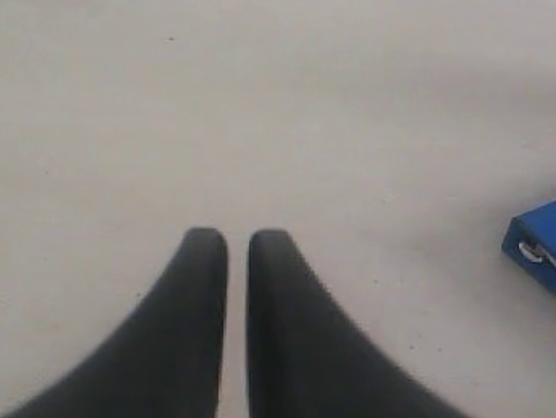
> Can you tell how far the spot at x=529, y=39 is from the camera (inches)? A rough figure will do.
Its depth is about 25 in.
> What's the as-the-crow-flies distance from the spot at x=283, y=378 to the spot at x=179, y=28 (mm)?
Straight line: 506 mm.
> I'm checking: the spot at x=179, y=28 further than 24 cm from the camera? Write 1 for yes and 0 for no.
1
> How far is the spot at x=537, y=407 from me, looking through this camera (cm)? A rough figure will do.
Estimated at 36 cm.
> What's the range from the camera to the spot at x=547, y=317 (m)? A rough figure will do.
Somewhere near 0.40 m.
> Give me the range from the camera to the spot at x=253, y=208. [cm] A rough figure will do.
Roughly 42 cm from the viewpoint.
